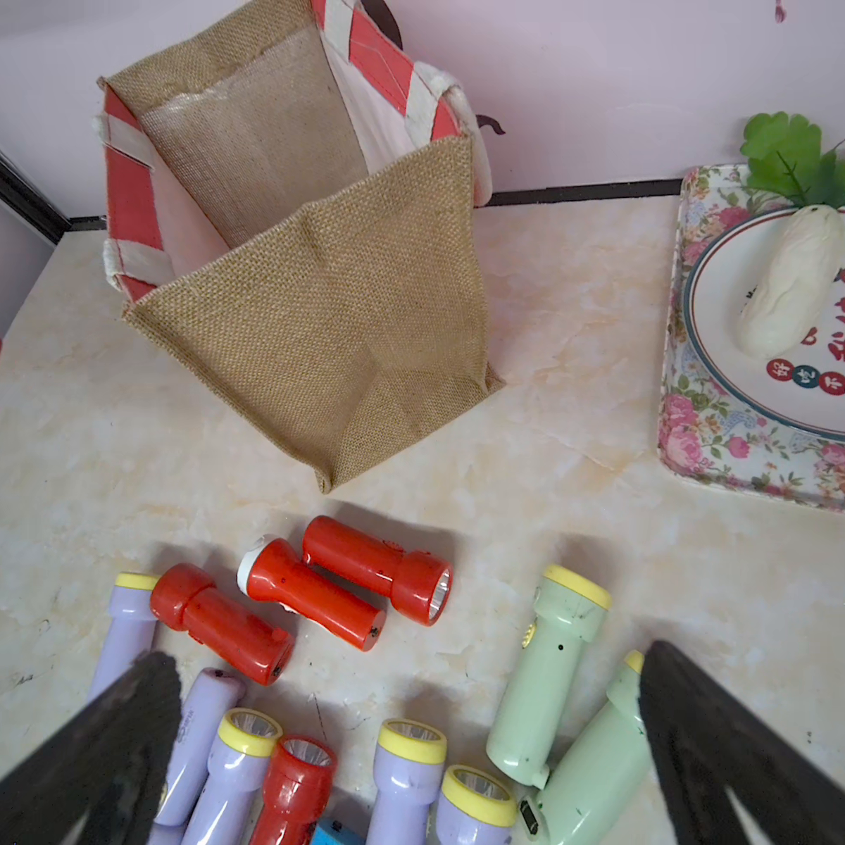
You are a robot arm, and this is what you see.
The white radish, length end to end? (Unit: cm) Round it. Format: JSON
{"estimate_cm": 12}
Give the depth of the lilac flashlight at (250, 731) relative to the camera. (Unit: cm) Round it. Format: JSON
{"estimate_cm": 34}
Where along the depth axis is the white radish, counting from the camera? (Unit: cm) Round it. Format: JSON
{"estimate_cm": 34}
